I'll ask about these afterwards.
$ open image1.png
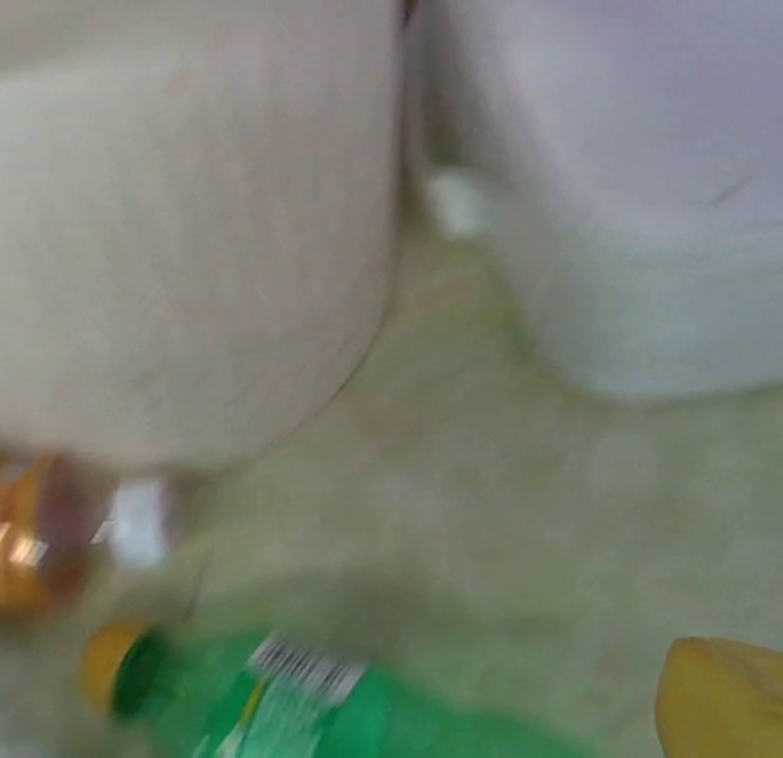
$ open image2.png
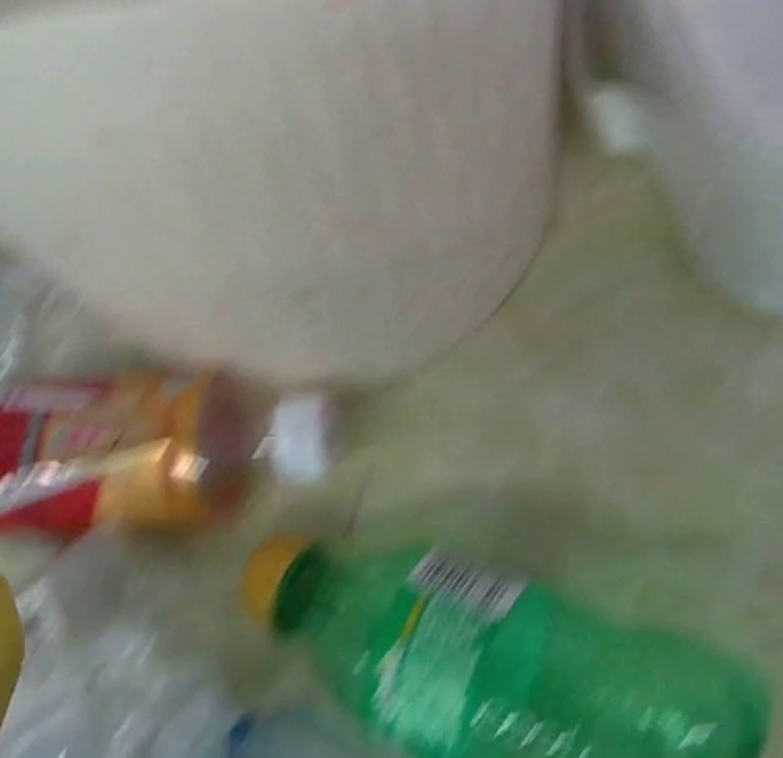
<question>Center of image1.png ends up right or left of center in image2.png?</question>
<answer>right</answer>
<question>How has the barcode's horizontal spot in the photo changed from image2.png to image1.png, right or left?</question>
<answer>left</answer>
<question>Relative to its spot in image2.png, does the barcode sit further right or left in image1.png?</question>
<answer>left</answer>
